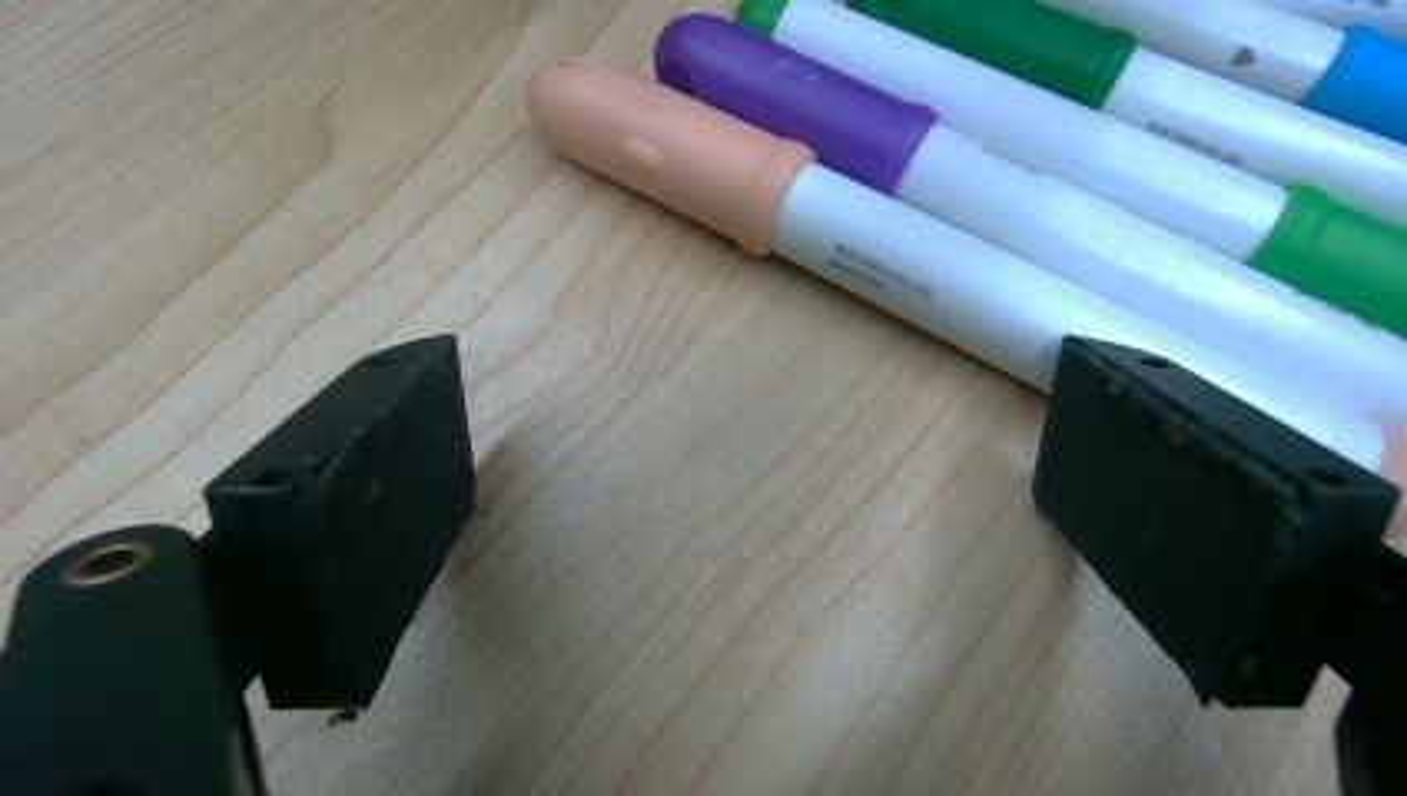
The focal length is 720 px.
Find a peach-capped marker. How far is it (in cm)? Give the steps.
Position in the image: (731, 174)
Opposite edges: (940, 338), (986, 242)
Span in pixels = √((986 - 940)² + (338 - 242)²) = 106 px
Actual span ≈ 1.5 cm
Distance = focal length · actual span / span in pixels = 720 · 1.5 / 106 = 10.2 cm
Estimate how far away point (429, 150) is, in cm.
12.6
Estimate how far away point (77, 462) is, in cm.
10.2
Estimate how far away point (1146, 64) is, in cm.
11.4
